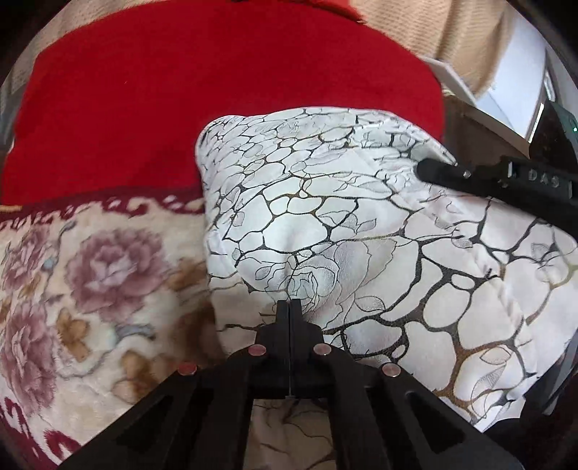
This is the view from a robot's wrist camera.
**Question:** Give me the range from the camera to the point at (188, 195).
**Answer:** 31.2 cm

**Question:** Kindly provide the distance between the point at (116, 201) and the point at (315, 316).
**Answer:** 33.4 cm

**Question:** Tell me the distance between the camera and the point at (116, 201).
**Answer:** 26.1 cm

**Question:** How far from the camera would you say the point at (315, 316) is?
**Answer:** 11.7 cm

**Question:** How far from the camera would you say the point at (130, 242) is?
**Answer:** 22.5 cm

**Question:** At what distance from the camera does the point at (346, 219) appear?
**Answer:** 14.0 cm

